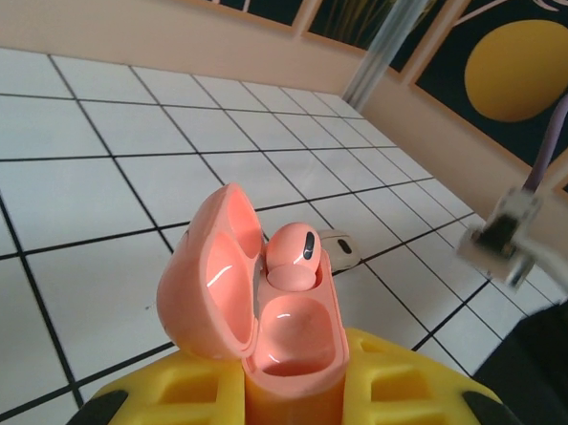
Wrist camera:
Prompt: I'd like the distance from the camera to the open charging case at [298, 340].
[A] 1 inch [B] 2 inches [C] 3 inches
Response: [C] 3 inches

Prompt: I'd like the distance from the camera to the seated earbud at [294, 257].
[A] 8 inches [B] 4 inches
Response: [B] 4 inches

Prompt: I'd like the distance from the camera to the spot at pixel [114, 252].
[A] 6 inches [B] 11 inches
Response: [B] 11 inches

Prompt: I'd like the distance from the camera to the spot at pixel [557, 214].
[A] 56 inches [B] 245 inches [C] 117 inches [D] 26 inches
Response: [D] 26 inches

